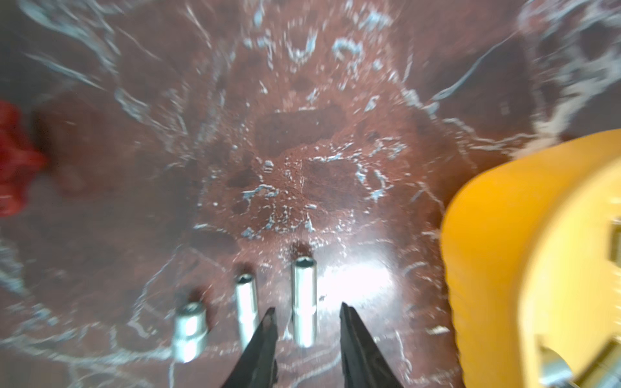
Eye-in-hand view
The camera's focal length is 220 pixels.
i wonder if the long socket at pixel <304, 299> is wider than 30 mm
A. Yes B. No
B. No
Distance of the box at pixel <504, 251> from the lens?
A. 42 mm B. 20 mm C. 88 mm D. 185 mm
C. 88 mm
